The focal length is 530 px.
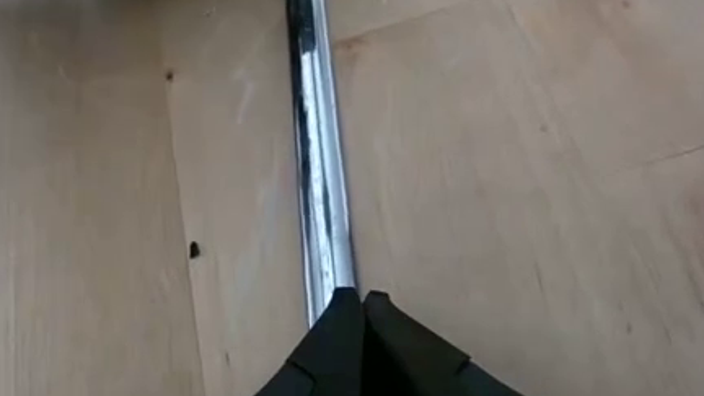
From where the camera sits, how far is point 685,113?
0.099 metres

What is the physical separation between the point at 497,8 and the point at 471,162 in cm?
3.5

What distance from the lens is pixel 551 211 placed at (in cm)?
9.5

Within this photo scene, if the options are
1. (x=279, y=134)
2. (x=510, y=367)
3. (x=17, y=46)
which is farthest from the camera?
(x=17, y=46)

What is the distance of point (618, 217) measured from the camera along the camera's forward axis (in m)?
0.093

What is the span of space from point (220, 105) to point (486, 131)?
54 mm

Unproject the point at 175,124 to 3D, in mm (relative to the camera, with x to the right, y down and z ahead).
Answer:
(-38, -16, 111)

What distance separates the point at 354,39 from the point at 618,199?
0.059 m

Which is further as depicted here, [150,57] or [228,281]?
[150,57]

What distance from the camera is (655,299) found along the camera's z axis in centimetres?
8.7

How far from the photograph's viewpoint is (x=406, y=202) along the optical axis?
98 millimetres

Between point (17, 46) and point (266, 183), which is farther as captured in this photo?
point (17, 46)

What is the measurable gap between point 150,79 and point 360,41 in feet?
0.156

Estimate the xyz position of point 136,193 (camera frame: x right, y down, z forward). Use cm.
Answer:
(-4.5, -0.1, 10.6)

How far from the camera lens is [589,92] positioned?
103 millimetres

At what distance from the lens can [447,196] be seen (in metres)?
0.098

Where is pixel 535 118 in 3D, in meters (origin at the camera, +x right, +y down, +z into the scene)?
(0.034, -0.015, 0.102)

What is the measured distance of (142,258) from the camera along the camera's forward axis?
10.1 centimetres

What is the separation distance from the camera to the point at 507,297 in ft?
0.295

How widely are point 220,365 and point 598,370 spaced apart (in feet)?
0.205

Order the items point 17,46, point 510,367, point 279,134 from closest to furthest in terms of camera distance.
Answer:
point 510,367
point 279,134
point 17,46

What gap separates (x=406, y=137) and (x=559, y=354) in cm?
4.7
